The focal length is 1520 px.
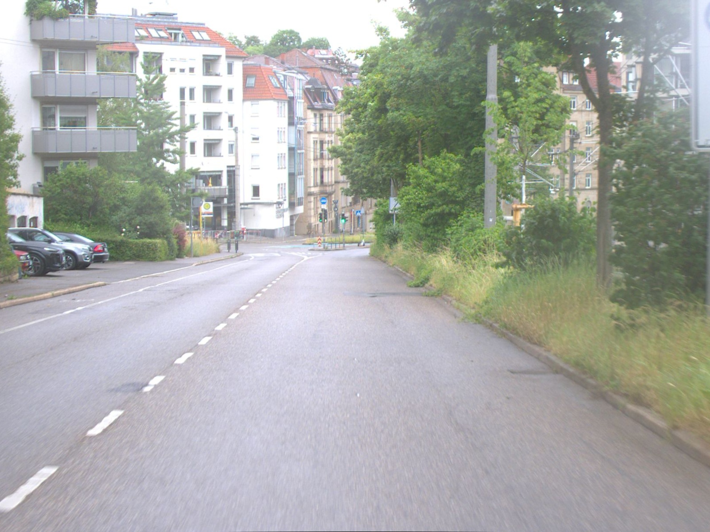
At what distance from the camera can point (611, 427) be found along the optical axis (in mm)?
12032

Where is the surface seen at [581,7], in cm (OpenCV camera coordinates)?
(290, -330, 1953)

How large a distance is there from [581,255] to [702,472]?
1434 centimetres

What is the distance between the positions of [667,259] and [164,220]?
201 ft

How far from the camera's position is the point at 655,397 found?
12.9 metres

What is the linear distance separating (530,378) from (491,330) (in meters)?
7.37

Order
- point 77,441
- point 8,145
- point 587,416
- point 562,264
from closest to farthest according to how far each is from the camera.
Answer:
point 77,441, point 587,416, point 562,264, point 8,145

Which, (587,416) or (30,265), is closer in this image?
(587,416)

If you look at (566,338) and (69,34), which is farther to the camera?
(69,34)

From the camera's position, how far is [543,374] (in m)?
16.4

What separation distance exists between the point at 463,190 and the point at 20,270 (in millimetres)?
13153

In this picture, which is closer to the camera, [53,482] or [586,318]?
[53,482]

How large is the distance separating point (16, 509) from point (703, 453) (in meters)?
4.80

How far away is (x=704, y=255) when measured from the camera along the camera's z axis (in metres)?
15.1

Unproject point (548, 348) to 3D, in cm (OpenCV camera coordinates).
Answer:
(241, 102, 1893)

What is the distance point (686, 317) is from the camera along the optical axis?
44.7ft

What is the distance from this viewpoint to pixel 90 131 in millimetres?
77196

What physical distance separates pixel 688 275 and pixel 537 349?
5876 millimetres

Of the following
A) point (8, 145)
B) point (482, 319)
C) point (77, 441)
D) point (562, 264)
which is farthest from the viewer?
point (8, 145)

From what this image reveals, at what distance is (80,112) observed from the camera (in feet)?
259

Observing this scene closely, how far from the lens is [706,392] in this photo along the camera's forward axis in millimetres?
10989

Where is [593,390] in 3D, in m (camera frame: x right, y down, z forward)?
(2.33, 1.21, 14.86)

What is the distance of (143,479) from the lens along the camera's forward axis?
923 cm
